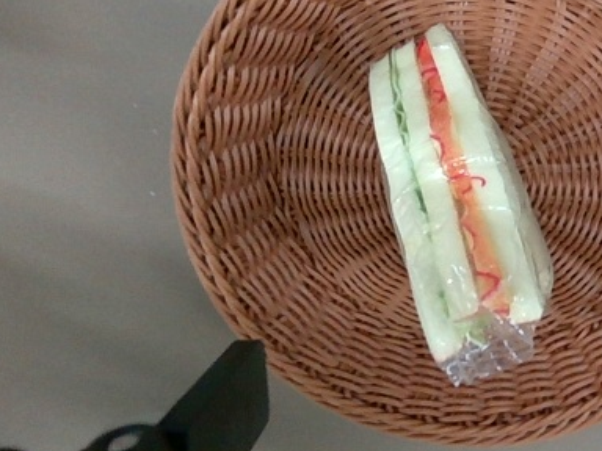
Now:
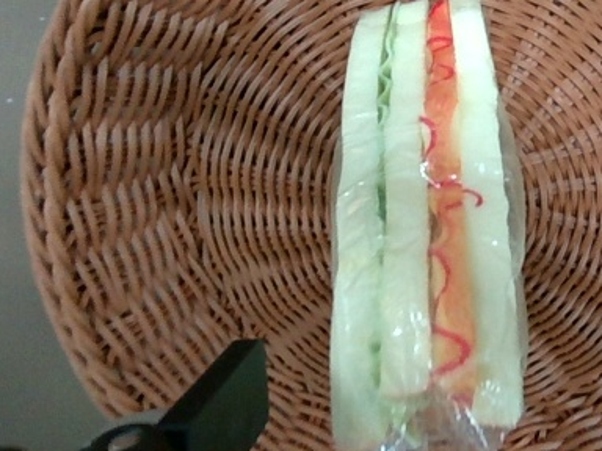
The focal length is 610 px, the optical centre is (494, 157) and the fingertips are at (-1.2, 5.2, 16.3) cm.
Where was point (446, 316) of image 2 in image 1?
[479, 263]
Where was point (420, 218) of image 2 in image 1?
[448, 205]
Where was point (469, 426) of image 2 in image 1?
[509, 326]
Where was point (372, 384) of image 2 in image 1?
[445, 316]
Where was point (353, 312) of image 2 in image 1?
[421, 275]
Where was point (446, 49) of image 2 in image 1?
[435, 77]
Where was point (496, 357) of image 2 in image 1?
[516, 280]
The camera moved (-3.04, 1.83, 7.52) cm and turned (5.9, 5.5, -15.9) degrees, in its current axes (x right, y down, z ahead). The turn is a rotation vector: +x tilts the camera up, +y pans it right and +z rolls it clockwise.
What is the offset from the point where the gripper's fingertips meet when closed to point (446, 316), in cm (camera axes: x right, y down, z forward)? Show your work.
Same point in image 1: (479, 263)
Lens distortion: small
With the camera's turn undone = (479, 263) rotated by (-5.9, -5.5, 15.9) degrees = (381, 313)
Parallax in x = 381 - 446 = -65 px
Pixels from centre = 381 - 494 = -113 px
Depth = (focal length * move right - pixels from centre * move ahead) / parallax = (610 * (-3.04) - (-113) * 7.52) / (-65) = (-1854.4 - (-849.76)) / (-65) = -1004.64 / (-65) = 15.5 cm
Right of the camera = (x - centre x) * depth / focal length = (446 - 494) * 15.5 / 610 = -1.2 cm
Down from the camera = (y - centre y) * depth / focal length = (316 - 157) * 15.5 / 610 = 4.0 cm
From the fingertips = (right, down, depth) - fingertips = (-1.2, 4.0, 15.5) - (-1.2, 5.2, 16.3) = (0.0, -1.2, -0.8) cm
Would the fingertips close on that exact spot? maybe
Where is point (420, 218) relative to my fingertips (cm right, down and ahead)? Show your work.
Same point in image 1: (448, 205)
Lens distortion: small
With the camera's turn undone = (448, 205) rotated by (-5.9, -5.5, 15.9) degrees = (368, 246)
Parallax in x = 368 - 420 = -52 px
Pixels from centre = 368 - 494 = -126 px
Depth = (focal length * move right - pixels from centre * move ahead) / parallax = (610 * (-3.04) - (-126) * 7.52) / (-52) = (-1854.4 - (-947.52)) / (-52) = -906.88 / (-52) = 17.4 cm
Right of the camera = (x - centre x) * depth / focal length = (420 - 494) * 17.4 / 610 = -2.1 cm
Down from the camera = (y - centre y) * depth / focal length = (218 - 157) * 17.4 / 610 = 1.7 cm
From the fingertips = (right, down, depth) - fingertips = (-2.1, 1.7, 17.4) - (-1.2, 5.2, 16.3) = (-0.9, -3.5, 1.1) cm
Would the fingertips close on that exact spot? no
